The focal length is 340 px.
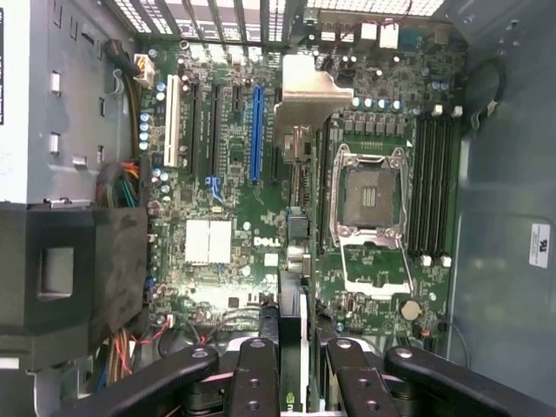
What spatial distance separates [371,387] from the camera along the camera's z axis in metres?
0.080

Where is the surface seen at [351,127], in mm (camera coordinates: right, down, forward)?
(73, -84, 337)

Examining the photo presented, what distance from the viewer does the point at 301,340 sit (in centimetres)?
13.1

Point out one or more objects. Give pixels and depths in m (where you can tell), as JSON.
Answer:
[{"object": "gpu", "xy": [295, 199]}, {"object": "motherboard", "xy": [226, 192], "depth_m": 0.339}]

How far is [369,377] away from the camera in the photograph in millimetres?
84

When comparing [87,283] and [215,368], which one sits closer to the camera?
[215,368]

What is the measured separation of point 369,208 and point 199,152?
0.586 ft

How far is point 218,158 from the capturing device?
0.337 metres

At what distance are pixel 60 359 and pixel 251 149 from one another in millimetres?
222

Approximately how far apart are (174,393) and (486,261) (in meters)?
0.297

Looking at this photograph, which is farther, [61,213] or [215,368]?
[61,213]

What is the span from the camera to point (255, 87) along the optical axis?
0.327 m

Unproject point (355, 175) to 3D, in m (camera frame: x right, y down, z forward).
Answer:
(0.078, -0.036, 0.342)

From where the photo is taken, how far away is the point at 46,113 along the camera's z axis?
0.209 m

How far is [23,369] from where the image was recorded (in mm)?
209

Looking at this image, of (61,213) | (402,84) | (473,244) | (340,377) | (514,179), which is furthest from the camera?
(402,84)

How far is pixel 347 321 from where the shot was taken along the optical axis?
350 mm

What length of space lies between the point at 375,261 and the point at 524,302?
0.131 m
